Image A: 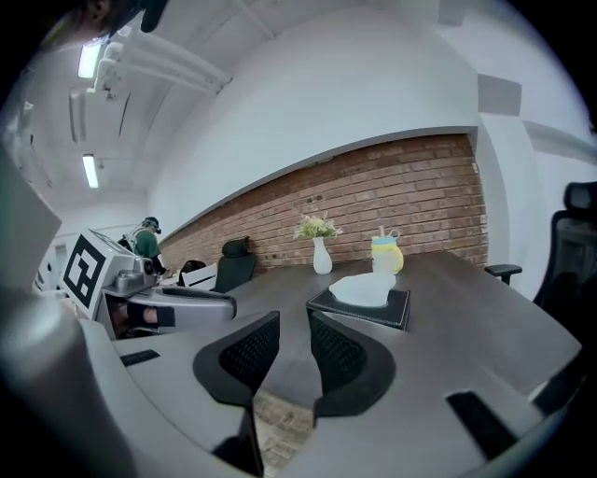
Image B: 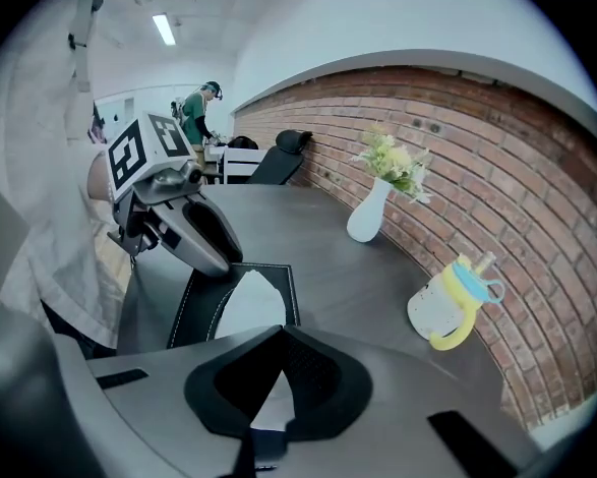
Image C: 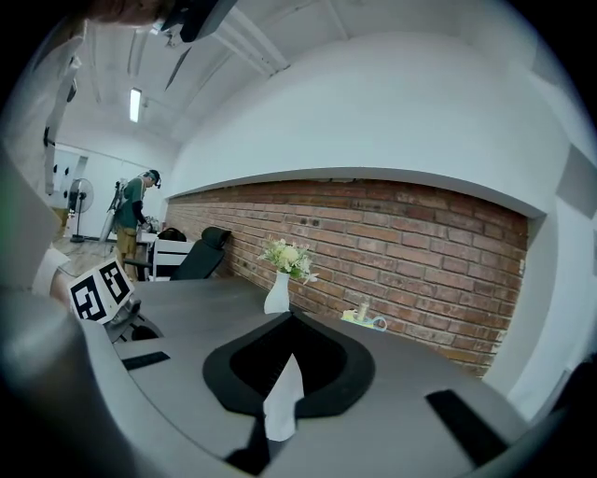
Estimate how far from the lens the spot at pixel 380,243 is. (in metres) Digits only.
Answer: 0.545
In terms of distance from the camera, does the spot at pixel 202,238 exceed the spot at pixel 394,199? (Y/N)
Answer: Y.
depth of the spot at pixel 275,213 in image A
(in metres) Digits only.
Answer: 1.063
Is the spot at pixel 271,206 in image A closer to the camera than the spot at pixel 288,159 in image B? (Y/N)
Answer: N.
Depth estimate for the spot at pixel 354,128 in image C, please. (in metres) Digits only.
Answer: 0.504
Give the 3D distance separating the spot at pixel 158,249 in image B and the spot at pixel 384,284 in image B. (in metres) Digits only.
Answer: 0.562
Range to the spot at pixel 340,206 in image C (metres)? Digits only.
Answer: 0.649
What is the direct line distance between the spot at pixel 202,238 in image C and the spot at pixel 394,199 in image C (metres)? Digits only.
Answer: 1.337
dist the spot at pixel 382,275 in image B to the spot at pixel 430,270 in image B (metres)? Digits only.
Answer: 0.252
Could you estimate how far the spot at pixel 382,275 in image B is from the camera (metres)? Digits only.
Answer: 0.390
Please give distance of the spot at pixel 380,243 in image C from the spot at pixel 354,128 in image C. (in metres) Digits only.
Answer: 0.524
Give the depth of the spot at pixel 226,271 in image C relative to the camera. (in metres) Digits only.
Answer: 1.052
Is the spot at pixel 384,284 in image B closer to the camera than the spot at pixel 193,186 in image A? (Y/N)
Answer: Y.
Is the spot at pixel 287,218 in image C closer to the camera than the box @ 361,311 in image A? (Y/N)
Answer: N.
